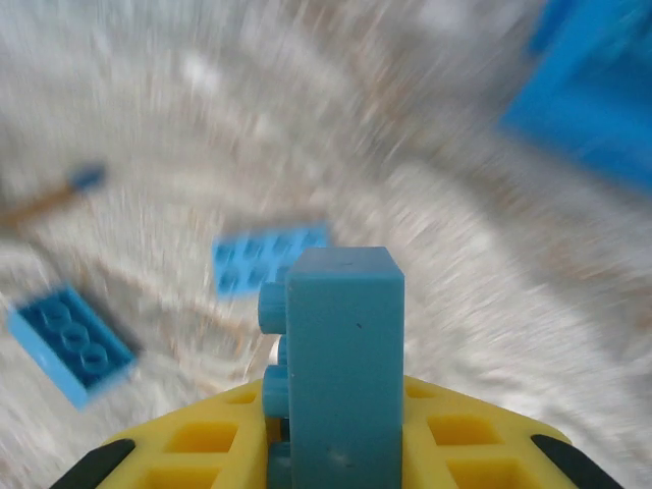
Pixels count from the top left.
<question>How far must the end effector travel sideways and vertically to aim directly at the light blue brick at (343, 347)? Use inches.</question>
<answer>Right 0.1 inches, up 1.1 inches.</answer>
